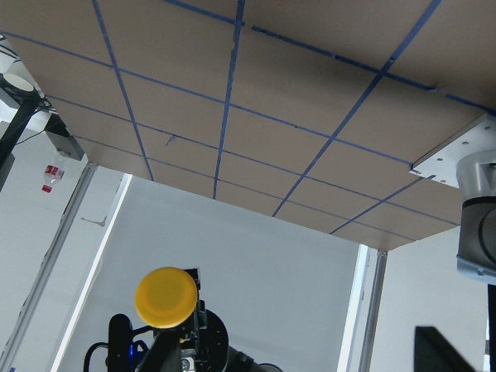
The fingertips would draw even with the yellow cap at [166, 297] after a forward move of 111 mm.
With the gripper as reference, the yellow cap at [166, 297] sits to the left.
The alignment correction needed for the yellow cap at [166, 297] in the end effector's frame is 83 mm left and 22 mm down.
